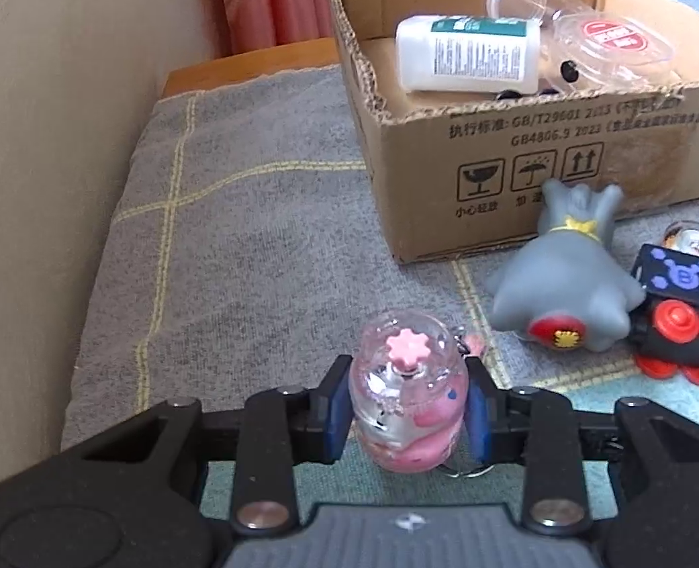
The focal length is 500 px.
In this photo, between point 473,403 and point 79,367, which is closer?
point 473,403

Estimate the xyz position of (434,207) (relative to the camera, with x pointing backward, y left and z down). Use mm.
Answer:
(-196, -34, -31)

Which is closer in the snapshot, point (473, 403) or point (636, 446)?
point (636, 446)

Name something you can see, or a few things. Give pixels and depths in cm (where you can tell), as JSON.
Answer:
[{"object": "clear pink toy keychain", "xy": [406, 393]}, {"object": "white bottle", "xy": [467, 57], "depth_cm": 24.9}, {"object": "grey toy", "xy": [557, 275], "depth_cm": 16.0}, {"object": "open cardboard box", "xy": [584, 161], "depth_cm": 19.0}, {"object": "wall", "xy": [13, 67], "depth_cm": 19.0}]

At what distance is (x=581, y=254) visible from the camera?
0.537ft

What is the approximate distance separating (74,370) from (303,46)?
32.5 cm

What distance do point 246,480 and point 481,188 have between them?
155 millimetres

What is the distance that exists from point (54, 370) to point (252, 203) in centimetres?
13.4

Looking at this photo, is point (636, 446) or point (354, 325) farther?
point (354, 325)

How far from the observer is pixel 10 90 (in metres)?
0.189

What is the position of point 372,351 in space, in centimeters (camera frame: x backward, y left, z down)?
(-12.1, -0.5, 1.6)

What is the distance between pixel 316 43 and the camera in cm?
40.8

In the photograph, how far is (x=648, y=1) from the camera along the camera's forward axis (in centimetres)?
29.0

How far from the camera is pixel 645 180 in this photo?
0.203 metres

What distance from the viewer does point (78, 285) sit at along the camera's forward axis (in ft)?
0.797

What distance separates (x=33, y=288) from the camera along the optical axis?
0.202 m

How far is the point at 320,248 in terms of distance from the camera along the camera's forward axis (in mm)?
230

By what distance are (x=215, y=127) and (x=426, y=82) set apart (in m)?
0.143
